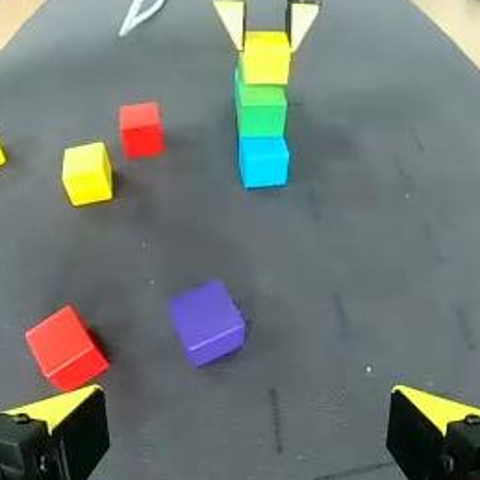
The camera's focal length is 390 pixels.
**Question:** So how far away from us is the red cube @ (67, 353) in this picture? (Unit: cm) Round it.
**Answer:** Approx. 17 cm

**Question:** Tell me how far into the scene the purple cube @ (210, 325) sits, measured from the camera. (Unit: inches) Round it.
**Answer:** Approx. 7 in

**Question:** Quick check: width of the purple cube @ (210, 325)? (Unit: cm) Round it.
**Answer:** Approx. 3 cm

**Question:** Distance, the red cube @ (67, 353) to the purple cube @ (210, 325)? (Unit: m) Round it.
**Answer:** Approx. 0.07 m

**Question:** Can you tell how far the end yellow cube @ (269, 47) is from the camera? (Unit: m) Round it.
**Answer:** Approx. 0.23 m

